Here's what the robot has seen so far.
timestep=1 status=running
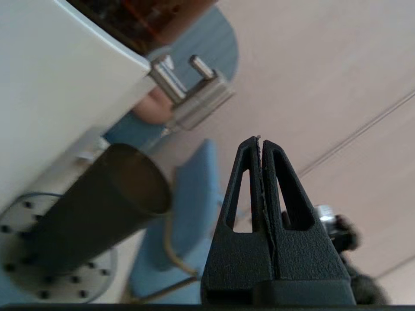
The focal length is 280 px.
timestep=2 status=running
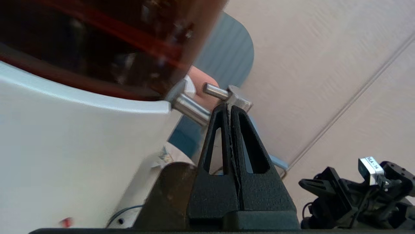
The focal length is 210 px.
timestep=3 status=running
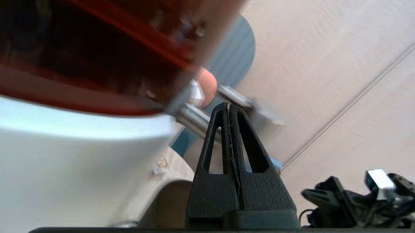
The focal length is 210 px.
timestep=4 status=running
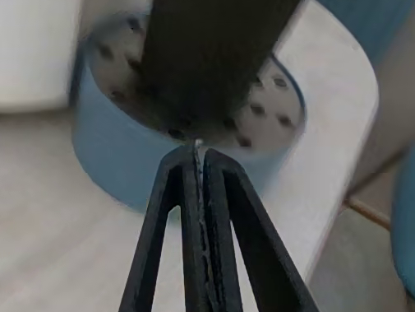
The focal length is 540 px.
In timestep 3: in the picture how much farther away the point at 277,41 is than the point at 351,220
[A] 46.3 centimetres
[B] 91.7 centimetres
A
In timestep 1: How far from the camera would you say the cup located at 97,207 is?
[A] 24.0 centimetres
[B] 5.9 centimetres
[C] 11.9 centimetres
A
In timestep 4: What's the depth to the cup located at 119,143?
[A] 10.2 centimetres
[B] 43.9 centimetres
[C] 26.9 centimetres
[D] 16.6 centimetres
C
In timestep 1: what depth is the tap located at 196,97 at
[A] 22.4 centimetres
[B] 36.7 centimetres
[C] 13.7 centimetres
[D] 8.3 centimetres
A
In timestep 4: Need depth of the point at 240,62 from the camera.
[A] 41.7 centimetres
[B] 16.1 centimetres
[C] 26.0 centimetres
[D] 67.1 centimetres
C
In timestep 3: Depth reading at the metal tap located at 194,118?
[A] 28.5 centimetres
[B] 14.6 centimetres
B
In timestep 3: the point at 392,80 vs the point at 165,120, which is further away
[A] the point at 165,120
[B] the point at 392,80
B
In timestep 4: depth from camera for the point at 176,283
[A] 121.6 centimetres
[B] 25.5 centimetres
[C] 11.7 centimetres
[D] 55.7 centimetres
B
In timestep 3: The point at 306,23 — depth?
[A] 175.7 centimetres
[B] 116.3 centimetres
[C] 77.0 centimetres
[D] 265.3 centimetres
C
